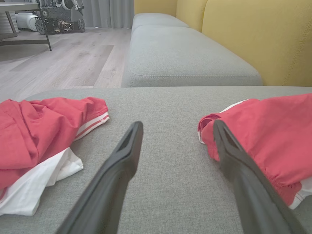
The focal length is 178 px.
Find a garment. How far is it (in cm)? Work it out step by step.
Location: (293, 128)
Endpoints: (285, 96), (295, 208)
Span in pixels = sqrt((295 - 285)**2 + (208 - 96)**2) = 112 px
Physical span ~ 13.0 cm
Depth = focal length * physical span / span in pixels = 178 * 13.0 / 112 = 20.7 cm
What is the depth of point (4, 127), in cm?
22.1
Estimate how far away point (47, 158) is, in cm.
21.2
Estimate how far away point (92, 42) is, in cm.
235.1
